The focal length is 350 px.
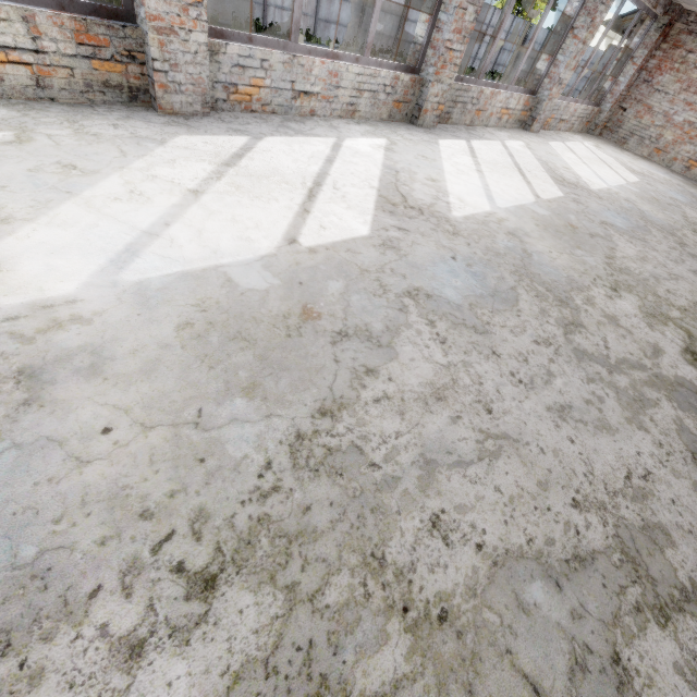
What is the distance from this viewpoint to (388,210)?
3723mm

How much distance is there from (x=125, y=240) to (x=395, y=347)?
197 centimetres

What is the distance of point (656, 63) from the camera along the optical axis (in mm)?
10375

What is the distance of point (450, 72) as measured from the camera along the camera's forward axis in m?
6.09

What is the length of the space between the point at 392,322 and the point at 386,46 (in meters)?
25.8

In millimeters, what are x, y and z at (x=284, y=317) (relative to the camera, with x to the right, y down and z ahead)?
(-412, -201, 2252)

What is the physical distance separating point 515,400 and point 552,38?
1015cm

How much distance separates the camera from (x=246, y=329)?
2.10 m

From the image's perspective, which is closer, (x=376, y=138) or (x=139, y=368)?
(x=139, y=368)

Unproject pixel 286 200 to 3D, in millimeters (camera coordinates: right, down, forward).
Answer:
(-585, -1403, 3312)

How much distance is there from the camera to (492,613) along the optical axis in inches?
55.4

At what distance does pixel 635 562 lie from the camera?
5.61 ft

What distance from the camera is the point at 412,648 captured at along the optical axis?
1.27 m

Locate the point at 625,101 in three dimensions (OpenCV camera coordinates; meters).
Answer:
(8.85, -7.88, 11.13)

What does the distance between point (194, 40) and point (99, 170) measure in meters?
2.01

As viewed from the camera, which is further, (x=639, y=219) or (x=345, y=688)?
(x=639, y=219)

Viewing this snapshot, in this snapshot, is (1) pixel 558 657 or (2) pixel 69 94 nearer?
(1) pixel 558 657

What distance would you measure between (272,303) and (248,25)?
19707 millimetres

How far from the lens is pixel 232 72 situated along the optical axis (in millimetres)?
4266

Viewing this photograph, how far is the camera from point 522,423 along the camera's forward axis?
2145mm

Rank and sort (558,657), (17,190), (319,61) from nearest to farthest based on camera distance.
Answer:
(558,657) → (17,190) → (319,61)

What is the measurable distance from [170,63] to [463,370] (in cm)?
435

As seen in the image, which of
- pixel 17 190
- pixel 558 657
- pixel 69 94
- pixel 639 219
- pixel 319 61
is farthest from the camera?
pixel 639 219
